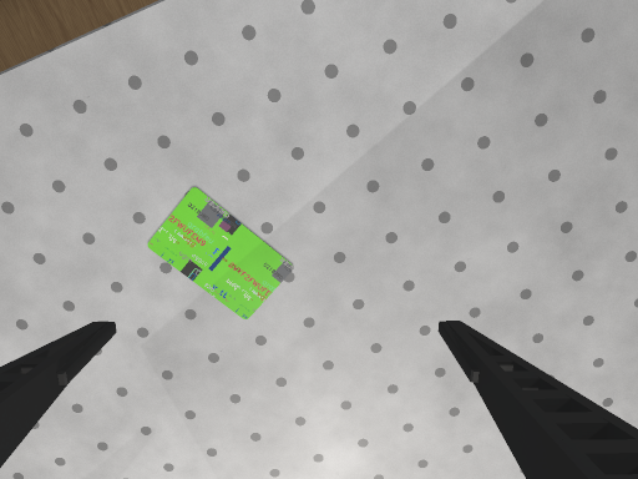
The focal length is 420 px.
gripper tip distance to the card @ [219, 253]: 0.16 metres
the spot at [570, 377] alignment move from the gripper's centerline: 0.21 metres to the right and 0.12 metres down
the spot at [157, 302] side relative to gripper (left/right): left
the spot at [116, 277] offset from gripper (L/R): 0.12 metres to the left
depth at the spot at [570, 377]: 0.32 metres
